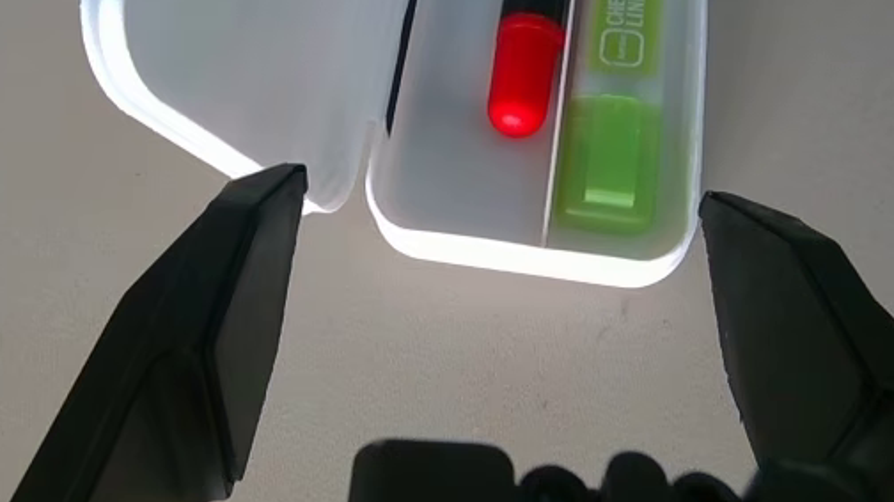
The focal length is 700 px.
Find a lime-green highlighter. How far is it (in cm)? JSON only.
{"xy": [612, 116], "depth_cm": 18.4}
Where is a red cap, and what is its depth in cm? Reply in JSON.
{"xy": [531, 39], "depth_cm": 19.0}
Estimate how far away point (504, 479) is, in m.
0.07
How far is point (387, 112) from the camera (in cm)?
20.1
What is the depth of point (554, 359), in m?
0.18
